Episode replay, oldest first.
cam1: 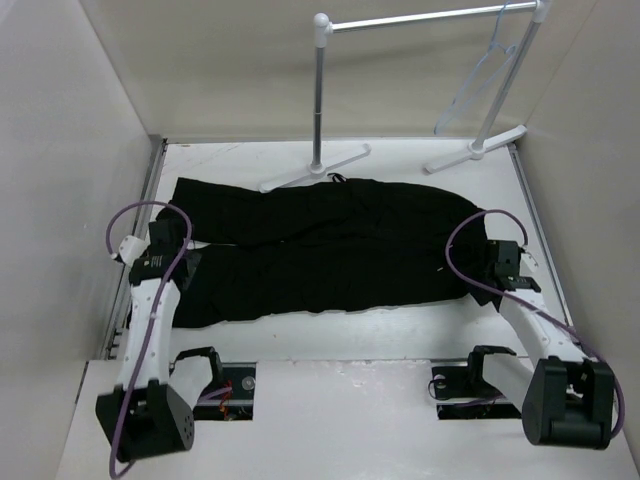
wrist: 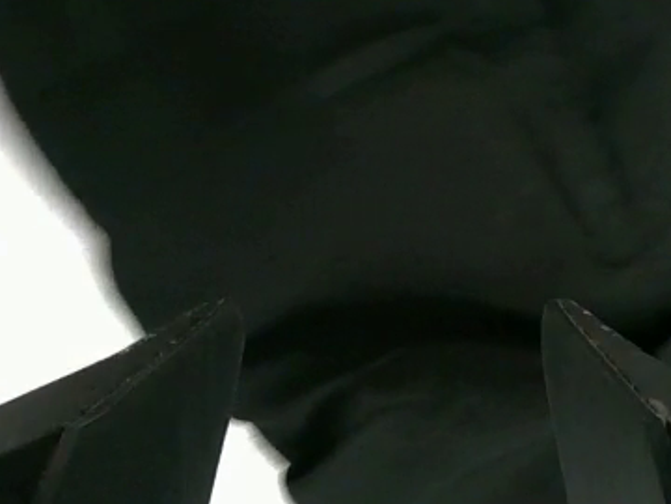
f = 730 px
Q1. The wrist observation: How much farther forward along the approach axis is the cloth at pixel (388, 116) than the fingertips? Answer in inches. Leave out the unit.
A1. 3.7

